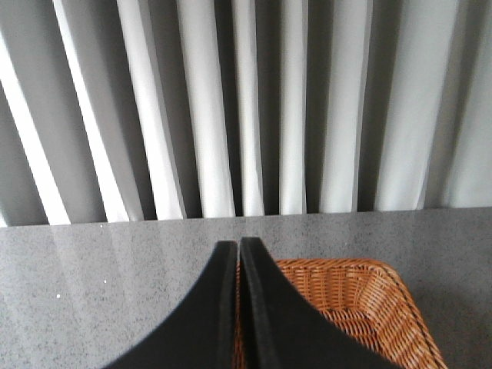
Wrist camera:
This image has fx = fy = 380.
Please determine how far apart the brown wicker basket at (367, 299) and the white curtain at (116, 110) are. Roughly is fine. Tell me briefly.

Around 0.48 metres.

